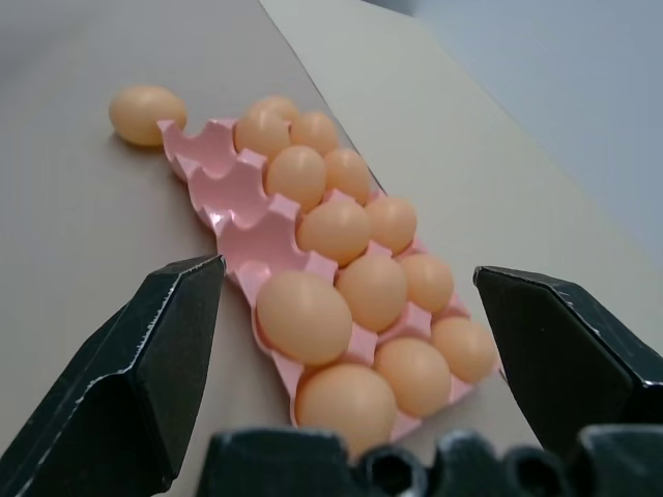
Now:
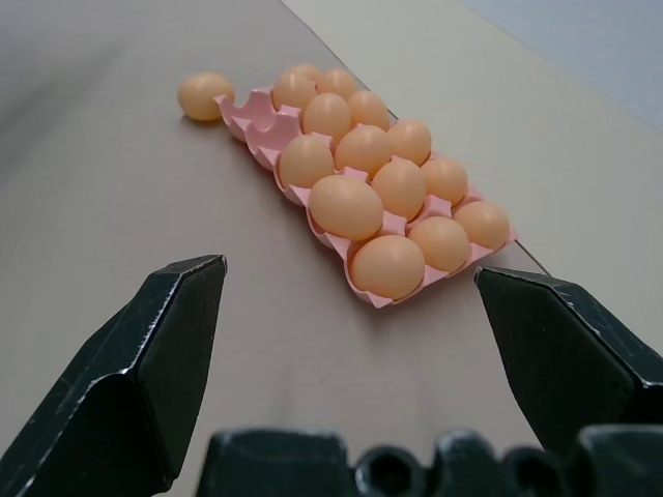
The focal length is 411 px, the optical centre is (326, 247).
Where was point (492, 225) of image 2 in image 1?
[478, 357]
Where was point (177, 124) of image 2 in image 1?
[107, 143]
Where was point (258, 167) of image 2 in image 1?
[199, 223]
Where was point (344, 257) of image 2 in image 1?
[292, 393]
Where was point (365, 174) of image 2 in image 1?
[334, 265]
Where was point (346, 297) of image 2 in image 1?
hidden
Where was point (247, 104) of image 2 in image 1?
[200, 136]
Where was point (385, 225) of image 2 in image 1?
[352, 346]
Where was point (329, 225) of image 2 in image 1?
[280, 340]
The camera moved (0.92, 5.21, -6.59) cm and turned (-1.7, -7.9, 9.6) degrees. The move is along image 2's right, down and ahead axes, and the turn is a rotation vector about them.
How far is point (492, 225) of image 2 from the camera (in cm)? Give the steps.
Same point in image 1: (478, 357)
Lens distortion: small
Corrected for the turn = (478, 357) rotated by (1.7, 7.9, -9.6) degrees = (561, 318)
Parallax in y = 318 - 225 = 93 px
Pixels from centre = 318 - 247 = 71 px
Depth = (focal length * move down - pixels from centre * move ahead) / parallax = (411 * 5.21 - 71 * (-6.59)) / 93 = (2141.31 - (-467.89)) / 93 = 2609.2 / 93 = 28.1 cm
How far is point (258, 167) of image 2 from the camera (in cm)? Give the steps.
Same point in image 1: (199, 223)
Lens distortion: small
Corrected for the turn = (199, 223) rotated by (1.7, 7.9, -9.6) degrees = (255, 228)
Parallax in y = 228 - 167 = 61 px
Pixels from centre = 228 - 247 = -19 px
Depth = (focal length * move down - pixels from centre * move ahead) / parallax = (411 * 5.21 - (-19) * (-6.59)) / 61 = (2141.31 - 125.21) / 61 = 2016.1 / 61 = 33.1 cm
